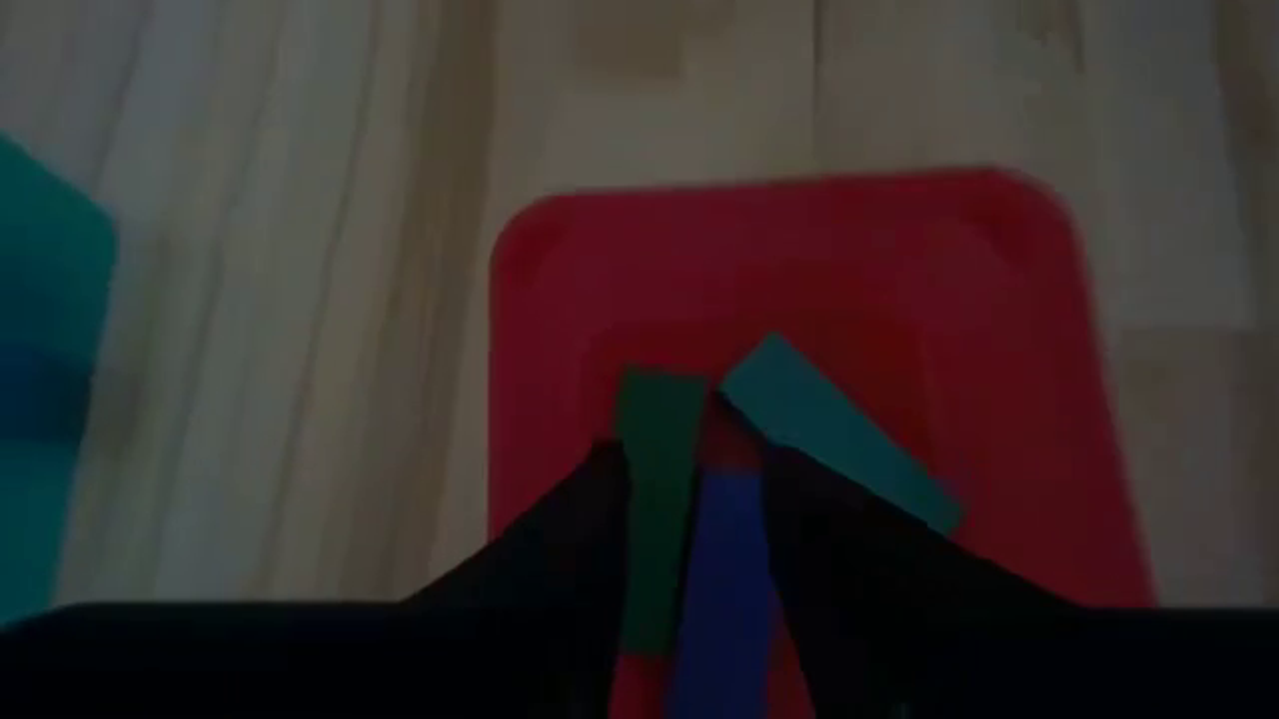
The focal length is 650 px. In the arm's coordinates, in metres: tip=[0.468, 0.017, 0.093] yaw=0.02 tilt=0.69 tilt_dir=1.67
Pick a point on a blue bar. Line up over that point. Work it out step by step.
Blue bar: pixel (724, 578)
Going straight down, the gripper lands at: (700, 519)
Offset right in the image ≈ 0.007 m
Offset up in the image ≈ -0.015 m
Image right, in the arm's axes = (cos(yaw), sin(yaw)) = (cos(0.02), sin(0.02)) = (1.000, 0.020)
Image up, in the arm's axes = (-sin(yaw), cos(yaw)) = (-0.020, 1.000)
Move = offset right × image right + offset up × image up = 0.007 × (1.000, 0.020) + (-0.015) × (-0.020, 1.000) = (0.007, -0.015) m
Goal = tip + move = (0.468, 0.017) + (0.007, -0.015) = (0.475, 0.002) m
Length of the move = √(0.007² + (-0.015)²) = 0.017 m
Lined up already (within 0.02 m)? 0.017 < 0.02, so yes
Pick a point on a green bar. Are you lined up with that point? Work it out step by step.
Green bar: pixel (660, 452)
Going straight down, the gripper lands at: (700, 519)
Offset right in the image ≈ -0.010 m
Offset up in the image ≈ 0.018 m
Image right, in the arm's axes = (cos(yaw), sin(yaw)) = (cos(0.02), sin(0.02)) = (1.000, 0.020)
Image up, in the arm's axes = (-sin(yaw), cos(yaw)) = (-0.020, 1.000)
Move = offset right × image right + offset up × image up = -0.010 × (1.000, 0.020) + 0.018 × (-0.020, 1.000) = (-0.010, 0.018) m
Goal = tip + move = (0.468, 0.017) + (-0.010, 0.018) = (0.458, 0.035) m
Length of the move = √((-0.010)² + 0.018²) = 0.021 m
Lined up (within 0.02 m)? 0.021 ≥ 0.02, so no
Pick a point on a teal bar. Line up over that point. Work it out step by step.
Teal bar: pixel (828, 440)
Going straight down, the gripper lands at: (700, 519)
Offset right in the image ≈ 0.036 m
Offset up in the image ≈ 0.021 m
Image right, in the arm's axes = (cos(yaw), sin(yaw)) = (cos(0.02), sin(0.02)) = (1.000, 0.020)
Image up, in the arm's axes = (-sin(yaw), cos(yaw)) = (-0.020, 1.000)
Move = offset right × image right + offset up × image up = 0.036 × (1.000, 0.020) + 0.021 × (-0.020, 1.000) = (0.036, 0.022) m
Goal = tip + move = (0.468, 0.017) + (0.036, 0.022) = (0.504, 0.039) m
Length of the move = √(0.036² + 0.022²) = 0.042 m
Lined up already (within 0.02 m)? 0.042 ≥ 0.02, so no
